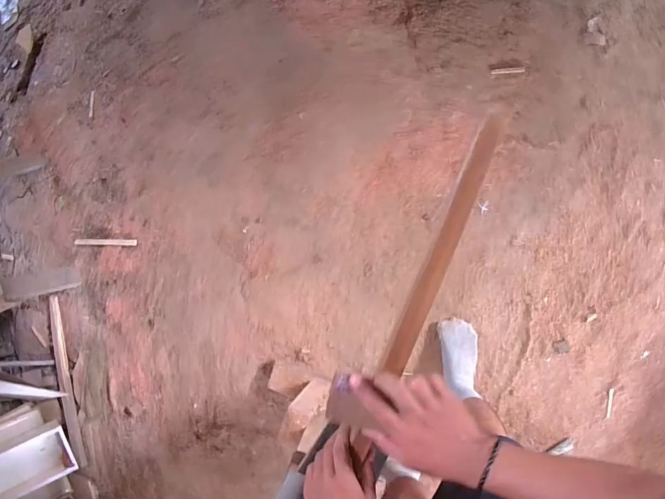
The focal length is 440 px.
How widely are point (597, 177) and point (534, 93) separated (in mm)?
318

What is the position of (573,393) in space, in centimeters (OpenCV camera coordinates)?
(75.7, 44.5, 116.3)

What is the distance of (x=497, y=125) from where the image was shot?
0.447 metres

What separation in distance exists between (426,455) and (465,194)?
0.968 ft

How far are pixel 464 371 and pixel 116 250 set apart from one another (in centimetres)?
125.4

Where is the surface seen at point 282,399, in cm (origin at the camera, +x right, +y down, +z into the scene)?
(-17.3, 48.2, 135.4)

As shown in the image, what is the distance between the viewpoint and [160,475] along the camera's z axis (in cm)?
148.1

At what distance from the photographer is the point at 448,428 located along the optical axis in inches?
16.93

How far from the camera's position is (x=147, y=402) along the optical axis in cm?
146.9

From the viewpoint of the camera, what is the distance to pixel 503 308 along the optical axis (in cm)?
122.2

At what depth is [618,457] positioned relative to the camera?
1133 millimetres

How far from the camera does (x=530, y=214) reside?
1.176m

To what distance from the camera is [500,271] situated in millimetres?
1216

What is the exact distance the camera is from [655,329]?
3.576 feet

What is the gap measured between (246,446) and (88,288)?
845mm

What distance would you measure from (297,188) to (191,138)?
413 millimetres

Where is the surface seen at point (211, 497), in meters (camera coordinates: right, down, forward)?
(-0.502, 0.928, 1.432)

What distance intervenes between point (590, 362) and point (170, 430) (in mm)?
1497
